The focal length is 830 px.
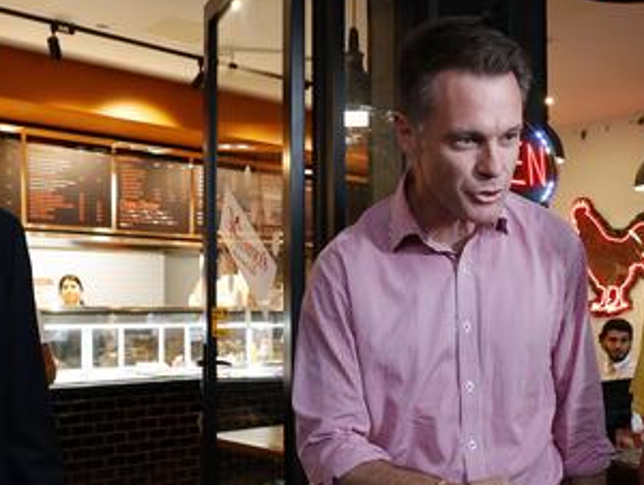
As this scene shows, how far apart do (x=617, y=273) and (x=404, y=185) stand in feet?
20.5

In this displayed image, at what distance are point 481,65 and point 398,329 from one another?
0.55 metres

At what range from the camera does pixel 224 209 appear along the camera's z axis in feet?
12.4

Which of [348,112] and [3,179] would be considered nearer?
[348,112]

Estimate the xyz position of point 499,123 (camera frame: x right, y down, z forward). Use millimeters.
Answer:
(352, -232, 1657)

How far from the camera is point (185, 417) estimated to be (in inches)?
247

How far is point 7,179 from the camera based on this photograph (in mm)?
6938

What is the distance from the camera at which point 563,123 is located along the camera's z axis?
8.00 meters

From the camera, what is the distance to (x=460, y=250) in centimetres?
177

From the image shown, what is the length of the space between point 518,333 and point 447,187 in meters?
0.35

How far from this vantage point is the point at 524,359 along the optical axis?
1.72 metres

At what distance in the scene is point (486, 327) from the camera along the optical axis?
1.71m

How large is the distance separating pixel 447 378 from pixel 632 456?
217 cm

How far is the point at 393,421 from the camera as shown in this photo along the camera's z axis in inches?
66.5

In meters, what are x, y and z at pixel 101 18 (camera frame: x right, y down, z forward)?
(-1.44, -1.46, 5.94)

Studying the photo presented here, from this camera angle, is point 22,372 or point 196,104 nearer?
point 22,372

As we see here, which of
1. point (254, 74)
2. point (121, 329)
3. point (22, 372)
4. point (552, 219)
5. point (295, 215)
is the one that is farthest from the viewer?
point (121, 329)

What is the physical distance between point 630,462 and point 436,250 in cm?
214

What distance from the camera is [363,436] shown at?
1.68 m

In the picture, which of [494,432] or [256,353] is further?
[256,353]

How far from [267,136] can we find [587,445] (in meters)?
1.77

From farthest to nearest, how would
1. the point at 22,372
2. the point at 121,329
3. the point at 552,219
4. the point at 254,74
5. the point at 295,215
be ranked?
the point at 121,329 > the point at 254,74 > the point at 295,215 > the point at 552,219 > the point at 22,372

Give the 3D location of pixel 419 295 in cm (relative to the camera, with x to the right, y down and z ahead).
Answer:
(21, 11, 173)
